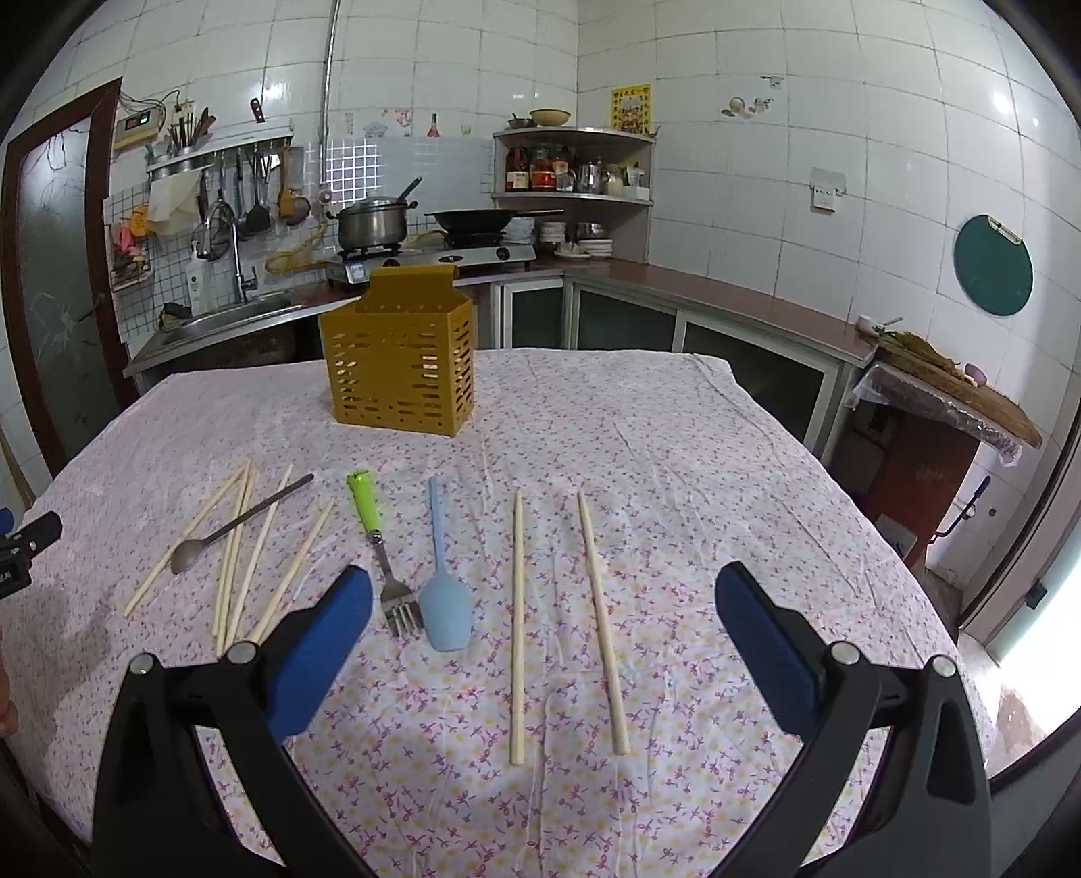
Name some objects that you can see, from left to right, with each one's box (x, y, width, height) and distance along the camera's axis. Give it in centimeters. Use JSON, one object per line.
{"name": "metal sink", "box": [165, 294, 138, 50], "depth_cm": 99.7}
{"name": "yellow plastic basket", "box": [320, 266, 154, 170], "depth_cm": 39.5}
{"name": "gas stove", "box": [326, 243, 210, 43], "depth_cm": 106.4}
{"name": "stainless steel pot", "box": [327, 178, 93, 73], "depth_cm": 113.5}
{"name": "fork with green handle", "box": [346, 471, 77, 167], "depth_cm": 24.3}
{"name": "blue spatula", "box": [418, 477, 54, 175], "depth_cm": 24.4}
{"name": "black frying pan", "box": [426, 209, 138, 28], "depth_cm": 138.7}
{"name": "wooden chopstick", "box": [511, 491, 14, 274], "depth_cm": 16.4}
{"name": "yellow bowl", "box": [530, 109, 42, 18], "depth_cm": 140.9}
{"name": "stainless steel pot", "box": [575, 162, 28, 33], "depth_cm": 157.7}
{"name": "wooden chopstick", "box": [578, 490, 52, 265], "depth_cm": 16.9}

